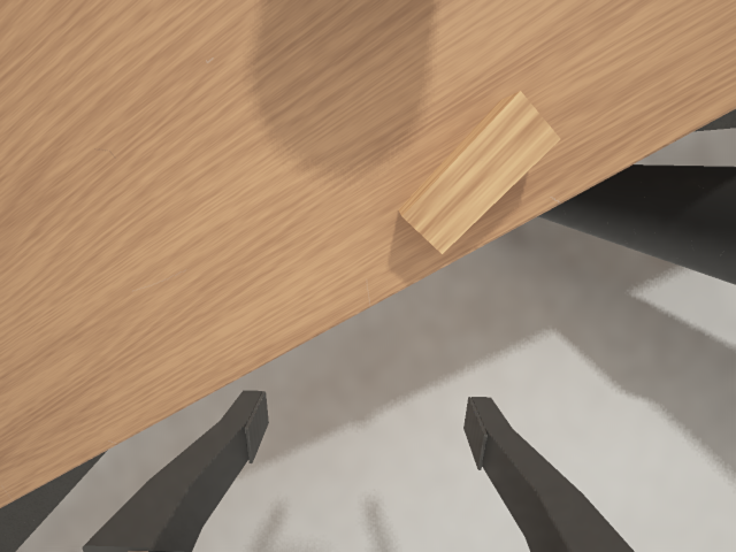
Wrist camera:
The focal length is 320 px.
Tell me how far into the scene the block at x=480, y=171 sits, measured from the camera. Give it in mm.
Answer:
I'd estimate 155 millimetres.
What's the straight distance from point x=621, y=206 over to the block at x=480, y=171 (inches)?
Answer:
I get 10.6 inches.
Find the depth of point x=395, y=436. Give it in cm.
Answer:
Depth: 47.0 centimetres.
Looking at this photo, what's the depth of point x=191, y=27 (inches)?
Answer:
6.1 inches, roughly.
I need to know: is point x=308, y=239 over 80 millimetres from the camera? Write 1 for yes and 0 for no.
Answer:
1
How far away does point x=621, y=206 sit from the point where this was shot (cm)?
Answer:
It's roughly 32.8 centimetres from the lens.
